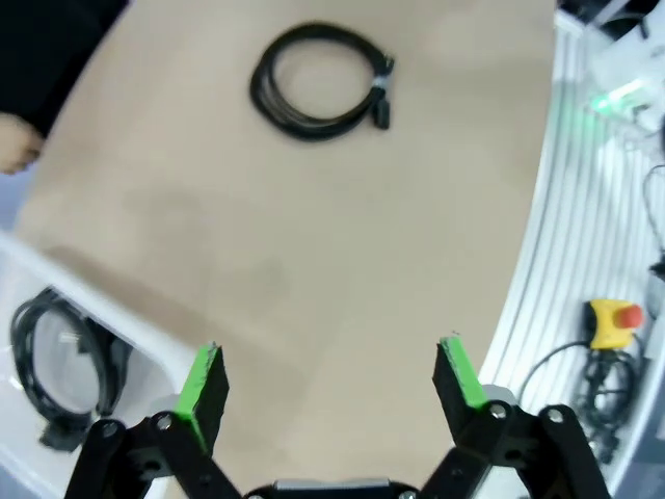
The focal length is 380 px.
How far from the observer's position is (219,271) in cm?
37.3

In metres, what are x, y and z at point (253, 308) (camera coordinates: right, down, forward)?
(-0.079, 0.053, 0.371)

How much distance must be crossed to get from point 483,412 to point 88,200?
441 mm

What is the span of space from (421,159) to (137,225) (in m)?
0.32

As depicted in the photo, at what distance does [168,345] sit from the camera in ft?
0.85

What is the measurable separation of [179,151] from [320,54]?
0.20 metres

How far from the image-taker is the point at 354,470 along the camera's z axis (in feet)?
1.18

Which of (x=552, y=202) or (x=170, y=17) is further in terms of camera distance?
(x=552, y=202)

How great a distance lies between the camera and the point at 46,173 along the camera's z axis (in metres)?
0.37

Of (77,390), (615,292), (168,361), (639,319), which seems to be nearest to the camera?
(168,361)

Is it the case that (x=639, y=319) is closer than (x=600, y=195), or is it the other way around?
(x=639, y=319)

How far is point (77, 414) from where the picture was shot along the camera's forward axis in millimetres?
311

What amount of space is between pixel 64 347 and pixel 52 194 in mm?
186

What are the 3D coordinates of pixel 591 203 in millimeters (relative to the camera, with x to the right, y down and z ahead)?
(467, -94, 560)

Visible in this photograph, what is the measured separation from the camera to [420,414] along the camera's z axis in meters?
0.37

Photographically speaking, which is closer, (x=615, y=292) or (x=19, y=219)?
(x=19, y=219)

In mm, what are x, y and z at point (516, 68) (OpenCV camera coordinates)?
(247, -250, 417)

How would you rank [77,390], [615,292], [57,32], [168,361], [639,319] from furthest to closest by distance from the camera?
[615,292]
[639,319]
[57,32]
[77,390]
[168,361]

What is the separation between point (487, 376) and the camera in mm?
524

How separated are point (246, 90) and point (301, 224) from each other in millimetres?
169

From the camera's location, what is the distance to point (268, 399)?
363mm

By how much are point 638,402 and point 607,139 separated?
1.666 ft

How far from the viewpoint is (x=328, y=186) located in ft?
1.27
